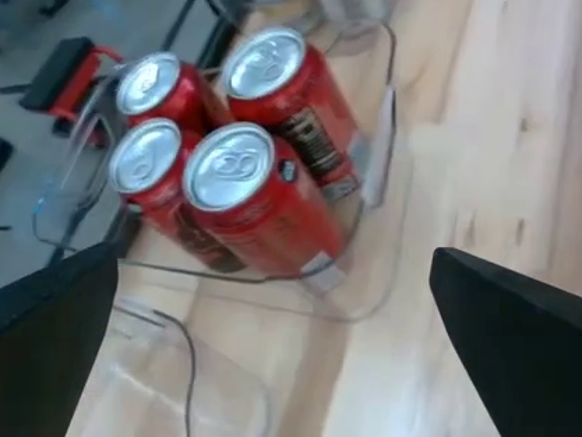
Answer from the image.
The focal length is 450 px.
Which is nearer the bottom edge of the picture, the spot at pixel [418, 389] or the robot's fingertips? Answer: the spot at pixel [418, 389]
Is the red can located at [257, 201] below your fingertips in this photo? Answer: no
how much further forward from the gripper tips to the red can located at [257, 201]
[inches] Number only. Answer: 4.5
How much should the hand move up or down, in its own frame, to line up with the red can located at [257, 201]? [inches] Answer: down by 1.1
